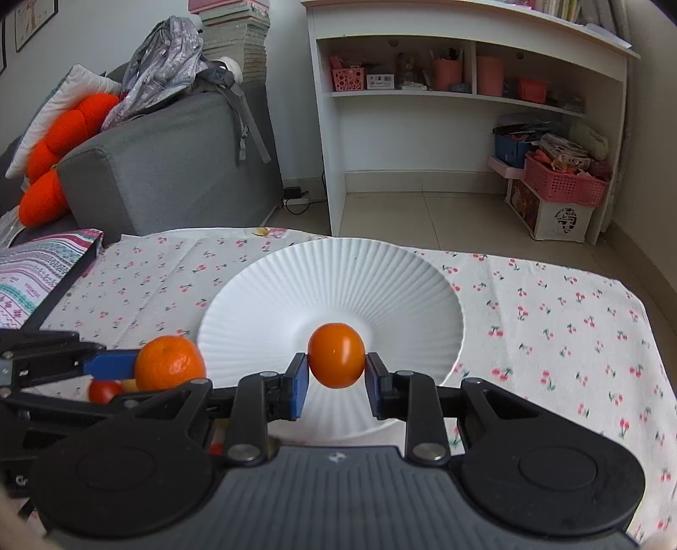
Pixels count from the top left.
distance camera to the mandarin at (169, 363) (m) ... 0.144
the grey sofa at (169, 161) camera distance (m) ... 0.530
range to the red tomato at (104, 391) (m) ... 0.203
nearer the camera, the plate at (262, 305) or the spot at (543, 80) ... plate at (262, 305)
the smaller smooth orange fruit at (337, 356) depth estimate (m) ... 0.133
